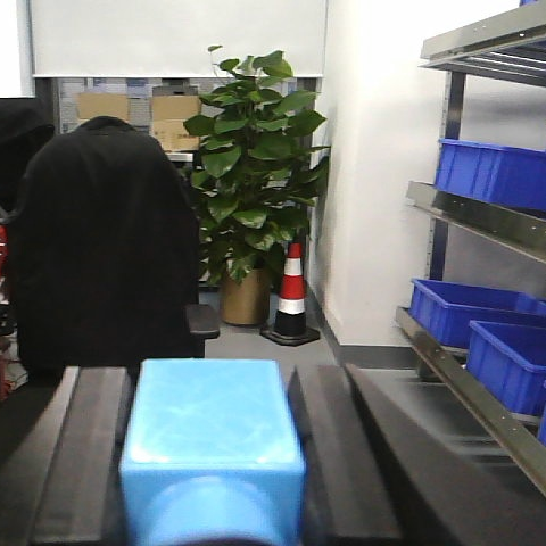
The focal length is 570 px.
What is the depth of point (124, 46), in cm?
310.0
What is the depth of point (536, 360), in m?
1.755
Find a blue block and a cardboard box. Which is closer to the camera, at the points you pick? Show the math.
Blue block: at (212, 465), depth ≈ 8.1 cm
Cardboard box: at (92, 105), depth ≈ 280.0 cm
Compare the depths: 8.1 < 280.0
Answer: blue block
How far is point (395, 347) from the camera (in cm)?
251.0
